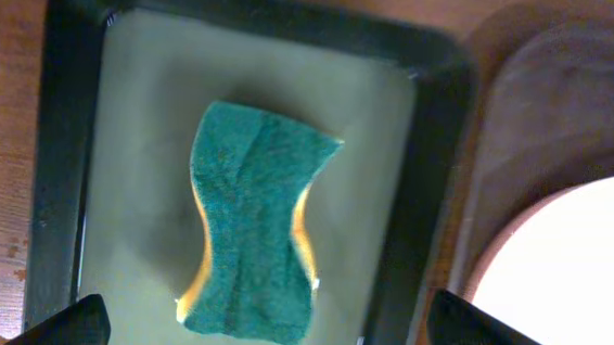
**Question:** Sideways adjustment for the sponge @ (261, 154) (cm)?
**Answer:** left: 0.4 cm

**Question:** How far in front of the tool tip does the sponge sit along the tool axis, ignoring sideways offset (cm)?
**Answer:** 8.6 cm

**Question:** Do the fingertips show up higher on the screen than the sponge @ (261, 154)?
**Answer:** no

